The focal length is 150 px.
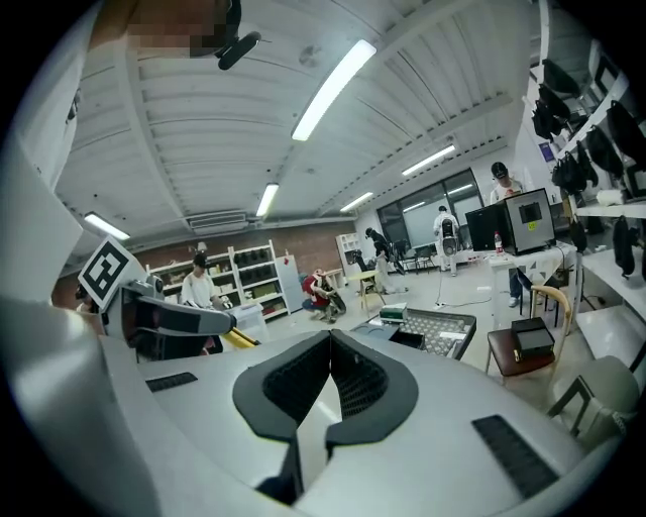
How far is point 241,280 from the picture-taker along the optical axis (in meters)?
3.235

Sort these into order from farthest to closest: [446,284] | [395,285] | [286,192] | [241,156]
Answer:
[395,285]
[286,192]
[446,284]
[241,156]

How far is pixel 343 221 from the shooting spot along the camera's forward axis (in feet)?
19.134

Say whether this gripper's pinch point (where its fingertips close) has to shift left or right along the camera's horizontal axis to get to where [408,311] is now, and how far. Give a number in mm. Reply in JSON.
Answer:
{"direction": "right", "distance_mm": 546}

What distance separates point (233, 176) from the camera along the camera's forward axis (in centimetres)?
215.7

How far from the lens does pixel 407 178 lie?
4.021 m

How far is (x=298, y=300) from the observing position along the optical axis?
3.866 meters

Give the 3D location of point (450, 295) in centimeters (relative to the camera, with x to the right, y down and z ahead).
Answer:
(202.5, 63.7, 212.2)

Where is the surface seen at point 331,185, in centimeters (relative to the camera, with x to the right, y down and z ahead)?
(4.8, -177.7, 354.8)

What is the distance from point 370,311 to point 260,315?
1896 millimetres

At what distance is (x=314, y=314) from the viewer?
10.799 ft

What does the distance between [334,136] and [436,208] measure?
3.711 m

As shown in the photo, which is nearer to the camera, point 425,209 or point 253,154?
point 253,154

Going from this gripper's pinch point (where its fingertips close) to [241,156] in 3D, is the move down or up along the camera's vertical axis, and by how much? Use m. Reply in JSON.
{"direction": "up", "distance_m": 1.543}

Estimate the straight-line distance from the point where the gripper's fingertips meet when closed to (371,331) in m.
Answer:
0.737

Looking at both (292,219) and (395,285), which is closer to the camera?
(395,285)

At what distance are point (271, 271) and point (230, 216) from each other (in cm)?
164.3

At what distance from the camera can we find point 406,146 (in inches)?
94.41

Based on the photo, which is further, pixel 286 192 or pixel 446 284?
pixel 286 192

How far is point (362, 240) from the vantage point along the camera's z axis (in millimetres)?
5745

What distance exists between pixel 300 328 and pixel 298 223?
9.955ft

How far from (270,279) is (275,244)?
1.141m

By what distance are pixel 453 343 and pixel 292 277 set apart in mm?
3701

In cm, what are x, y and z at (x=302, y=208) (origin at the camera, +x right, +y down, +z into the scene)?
(-83.1, -148.8, 447.8)

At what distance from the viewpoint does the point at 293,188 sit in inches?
126.01

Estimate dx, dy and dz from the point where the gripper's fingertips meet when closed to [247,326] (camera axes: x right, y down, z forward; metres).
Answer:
(-1.000, 0.801, 1.544)

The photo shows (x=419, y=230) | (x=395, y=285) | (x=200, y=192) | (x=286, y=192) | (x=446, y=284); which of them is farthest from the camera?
(x=419, y=230)
